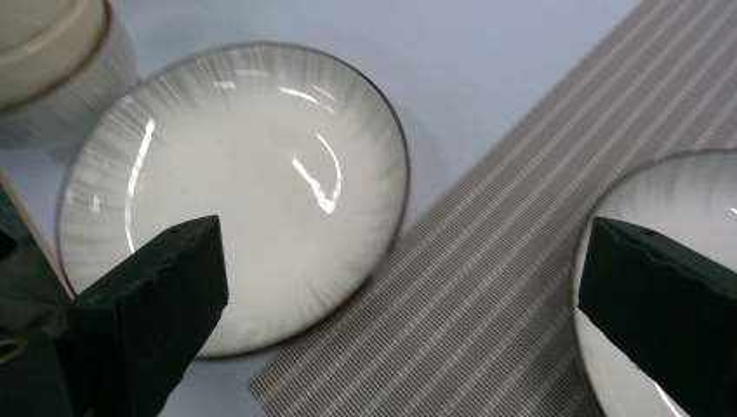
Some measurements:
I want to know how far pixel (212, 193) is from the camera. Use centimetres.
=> That's 22.2 centimetres.
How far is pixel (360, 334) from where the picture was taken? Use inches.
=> Looks like 7.6 inches.
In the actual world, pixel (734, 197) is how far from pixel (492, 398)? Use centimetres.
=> Roughly 16.3 centimetres in a straight line.
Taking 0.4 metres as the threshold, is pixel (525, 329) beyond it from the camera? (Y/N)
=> N
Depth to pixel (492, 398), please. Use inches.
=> 6.9 inches.
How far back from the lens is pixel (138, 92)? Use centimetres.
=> Around 22.2 centimetres.
